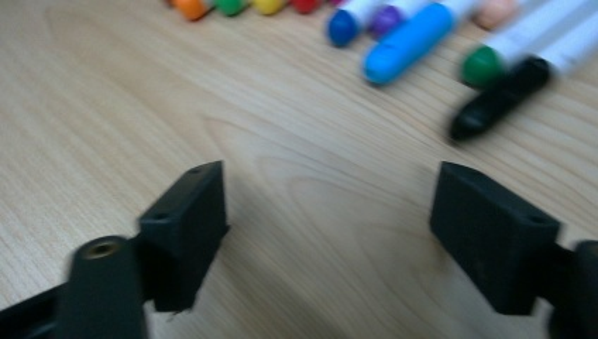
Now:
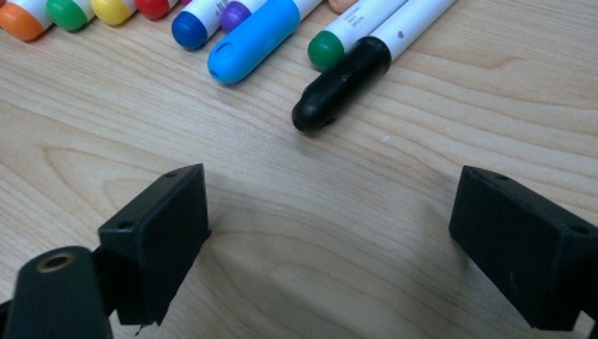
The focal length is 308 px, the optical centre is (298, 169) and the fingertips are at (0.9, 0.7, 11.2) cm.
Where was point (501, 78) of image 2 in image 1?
out of view
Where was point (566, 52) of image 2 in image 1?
out of view
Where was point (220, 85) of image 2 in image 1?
[365, 84]
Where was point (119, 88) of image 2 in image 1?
[269, 73]
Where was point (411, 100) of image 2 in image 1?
[566, 128]
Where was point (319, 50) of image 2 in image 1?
[476, 64]
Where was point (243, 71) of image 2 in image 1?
[395, 74]
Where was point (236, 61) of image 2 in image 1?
[390, 64]
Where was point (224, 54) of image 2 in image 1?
[380, 55]
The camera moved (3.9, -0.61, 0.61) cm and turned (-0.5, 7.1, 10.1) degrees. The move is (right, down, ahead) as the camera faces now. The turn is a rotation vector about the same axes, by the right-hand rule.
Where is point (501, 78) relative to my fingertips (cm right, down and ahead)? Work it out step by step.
Match in image 1: out of view, so can't triangulate
Estimated depth ≈ 13.1 cm
Right of the camera = (x − centre x) × depth / focal length = (501 − 298) × 13.1 / 308 = 8.6 cm
Down from the camera = (y − centre y) × depth / focal length = (78 − 169) × 13.1 / 308 = -3.9 cm
From the fingertips = (right, down, depth) − fingertips = (8.6, -3.9, 13.1) − (0.9, 0.7, 11.2) = (7.7, -4.6, 1.9) cm
Would the fingertips close on that exact spot? no
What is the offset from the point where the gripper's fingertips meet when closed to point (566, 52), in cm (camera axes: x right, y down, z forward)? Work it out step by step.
Match in image 1: out of view, so can't triangulate
Estimated depth ≈ 13.8 cm
Right of the camera = (x − centre x) × depth / focal length = (566 − 298) × 13.8 / 308 = 12.0 cm
Down from the camera = (y − centre y) × depth / focal length = (52 − 169) × 13.8 / 308 = -5.2 cm
From the fingertips = (right, down, depth) − fingertips = (12.0, -5.2, 13.8) − (0.9, 0.7, 11.2) = (11.1, -5.9, 2.6) cm
Would the fingertips close on that exact spot? no
